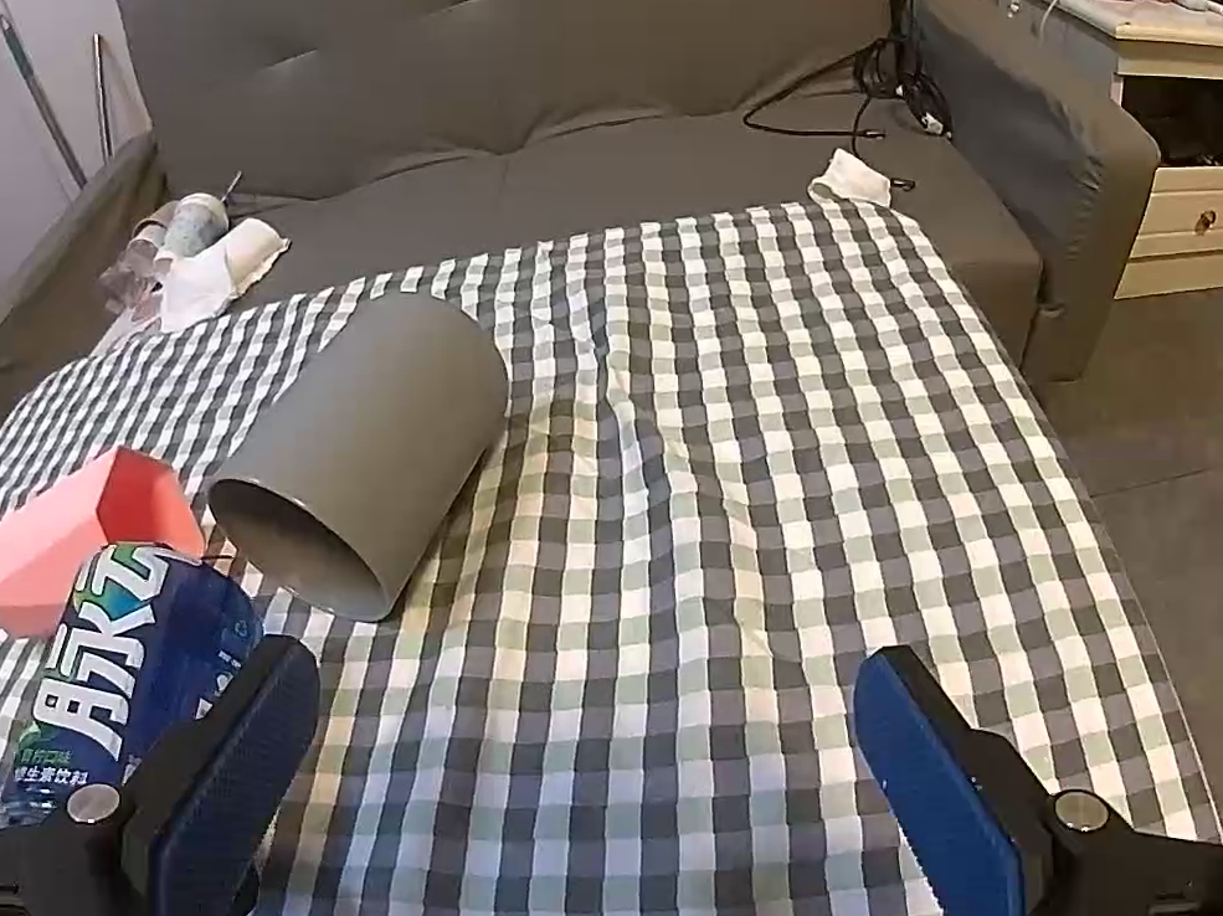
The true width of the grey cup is 0.06 m.
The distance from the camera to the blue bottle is 0.18 m.
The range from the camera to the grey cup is 0.21 m.
